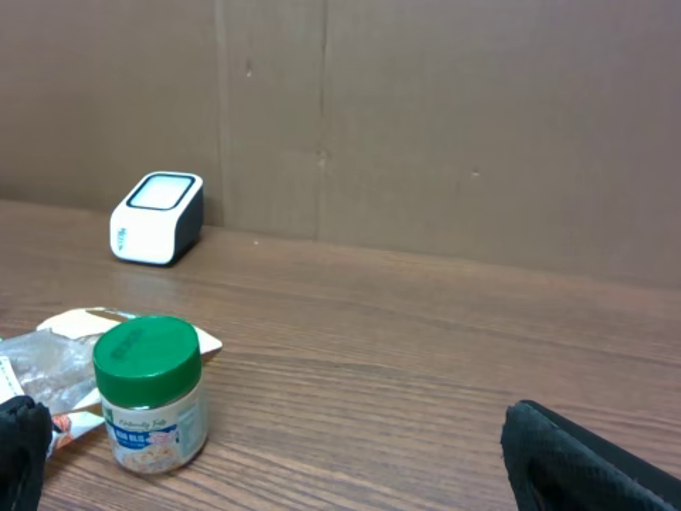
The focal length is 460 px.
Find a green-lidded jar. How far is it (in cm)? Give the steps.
Pixel: (145, 352)
Opposite edges: (140, 317), (165, 471)
Size in pixels = √((165 - 140)² + (471 - 317)²) = 156 px
Real size ≈ 10.2 cm
Distance from the camera = focal length × real size / size in pixels = 460 × 10.2 / 156 = 30.1 cm
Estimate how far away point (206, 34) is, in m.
0.600
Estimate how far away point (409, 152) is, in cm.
57.4
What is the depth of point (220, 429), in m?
0.339
